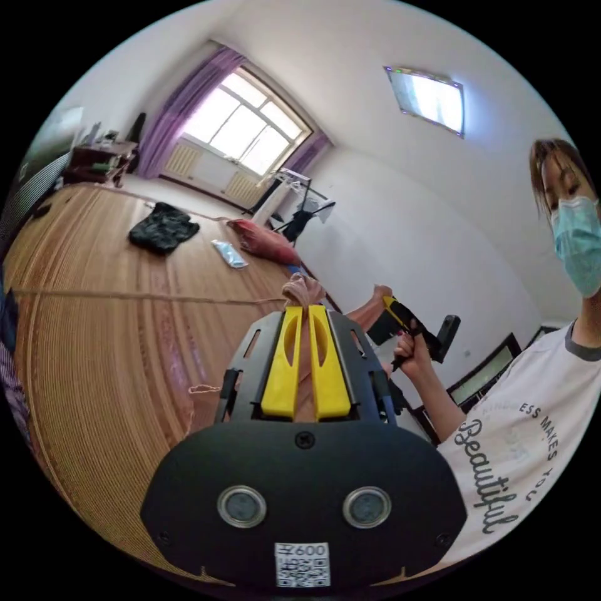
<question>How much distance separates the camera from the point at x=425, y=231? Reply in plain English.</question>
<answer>The depth is 2.94 meters.</answer>
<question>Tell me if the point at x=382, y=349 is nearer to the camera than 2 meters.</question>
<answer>No</answer>
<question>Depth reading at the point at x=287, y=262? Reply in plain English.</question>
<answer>Around 2.04 meters.</answer>
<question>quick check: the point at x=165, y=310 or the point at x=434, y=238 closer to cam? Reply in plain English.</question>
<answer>Going with the point at x=165, y=310.</answer>
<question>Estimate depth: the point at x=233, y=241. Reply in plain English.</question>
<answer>The depth is 1.56 meters.</answer>
